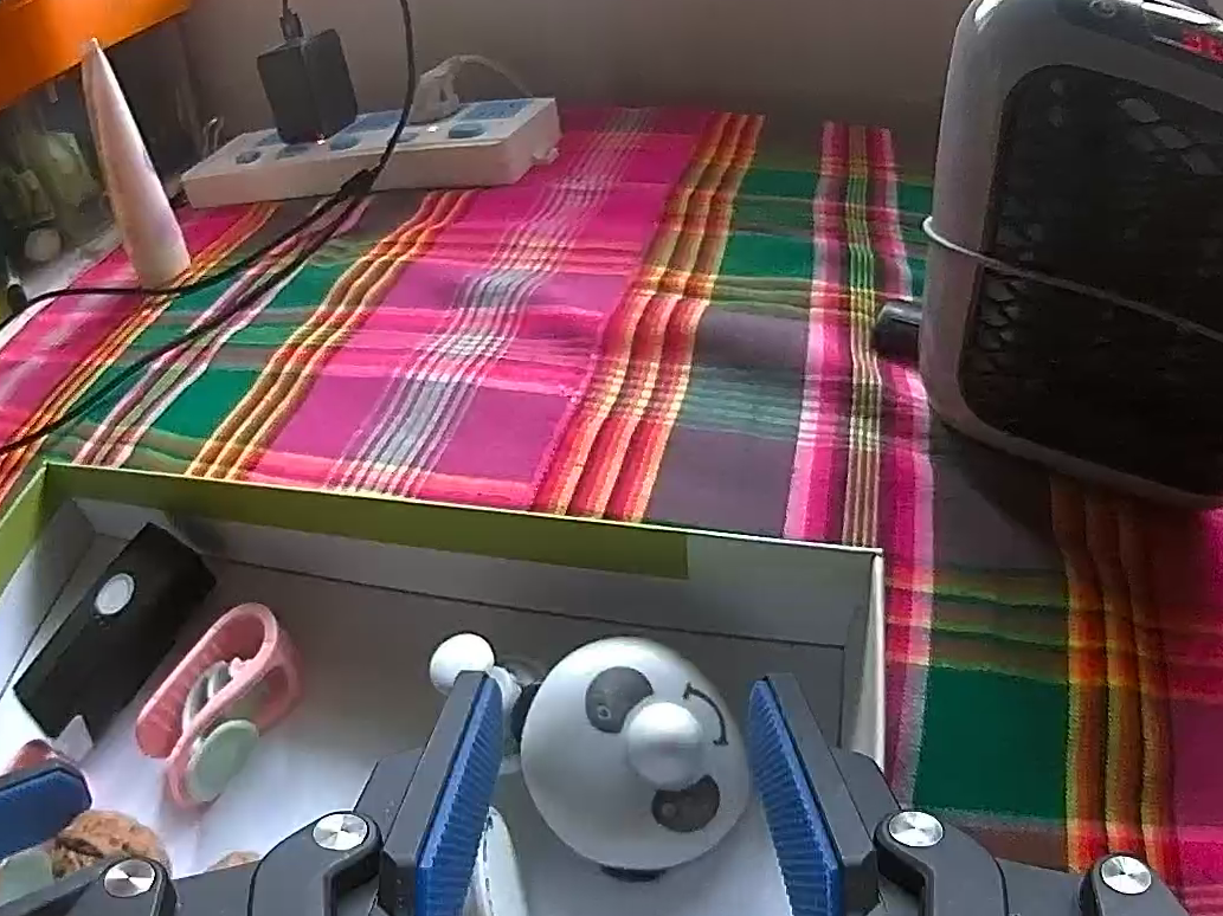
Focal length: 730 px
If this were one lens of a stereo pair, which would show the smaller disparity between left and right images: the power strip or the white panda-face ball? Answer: The power strip.
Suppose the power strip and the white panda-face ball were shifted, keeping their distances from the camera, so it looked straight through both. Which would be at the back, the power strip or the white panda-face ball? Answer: The power strip.
